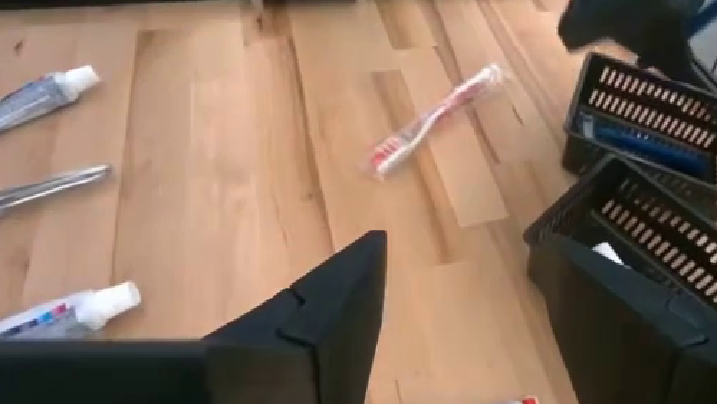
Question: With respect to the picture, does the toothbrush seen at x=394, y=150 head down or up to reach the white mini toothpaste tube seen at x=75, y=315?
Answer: down

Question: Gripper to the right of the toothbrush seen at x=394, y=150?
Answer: yes

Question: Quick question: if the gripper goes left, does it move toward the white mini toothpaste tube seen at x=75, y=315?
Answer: yes

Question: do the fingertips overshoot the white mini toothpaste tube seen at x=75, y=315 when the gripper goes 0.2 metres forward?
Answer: yes

